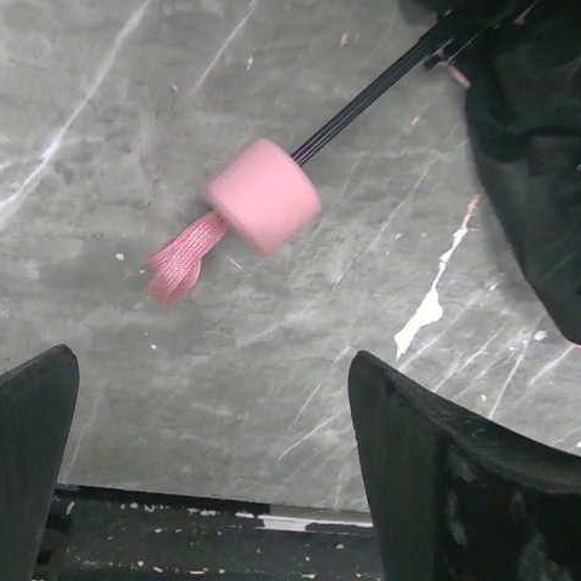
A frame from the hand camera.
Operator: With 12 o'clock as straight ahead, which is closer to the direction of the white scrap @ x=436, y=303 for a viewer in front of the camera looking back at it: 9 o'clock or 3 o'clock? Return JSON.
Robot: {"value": "9 o'clock"}
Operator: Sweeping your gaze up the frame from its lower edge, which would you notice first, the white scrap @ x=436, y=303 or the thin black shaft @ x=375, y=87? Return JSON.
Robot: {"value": "the white scrap"}
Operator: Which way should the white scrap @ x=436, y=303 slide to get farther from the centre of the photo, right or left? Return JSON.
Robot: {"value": "right"}
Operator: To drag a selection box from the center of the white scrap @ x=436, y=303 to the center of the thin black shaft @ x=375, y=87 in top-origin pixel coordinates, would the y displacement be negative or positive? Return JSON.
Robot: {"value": "negative"}
